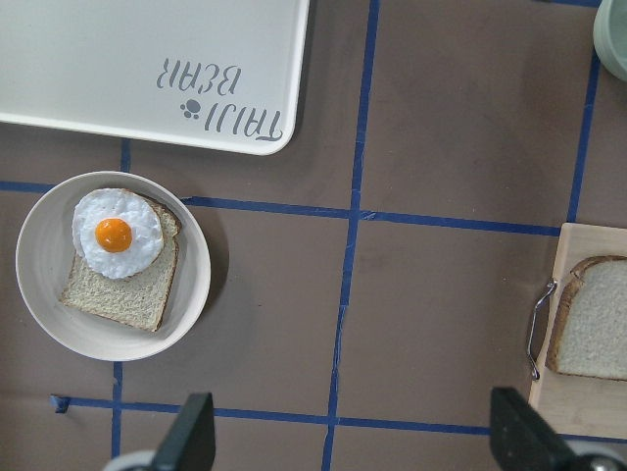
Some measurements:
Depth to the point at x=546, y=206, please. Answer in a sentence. The z-distance from the camera to the point at x=546, y=206 is 49 centimeters.
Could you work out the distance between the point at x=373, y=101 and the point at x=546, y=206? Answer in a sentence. The distance separating the point at x=373, y=101 and the point at x=546, y=206 is roughly 22 centimeters.
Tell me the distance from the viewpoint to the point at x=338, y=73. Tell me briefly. The depth at the point at x=338, y=73 is 47 centimeters.
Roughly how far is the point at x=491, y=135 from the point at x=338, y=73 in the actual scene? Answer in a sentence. Between the point at x=491, y=135 and the point at x=338, y=73, the distance is 17 centimeters.
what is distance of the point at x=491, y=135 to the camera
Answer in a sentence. The point at x=491, y=135 lies at roughly 48 centimeters from the camera.
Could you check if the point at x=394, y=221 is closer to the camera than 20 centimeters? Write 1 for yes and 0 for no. 0
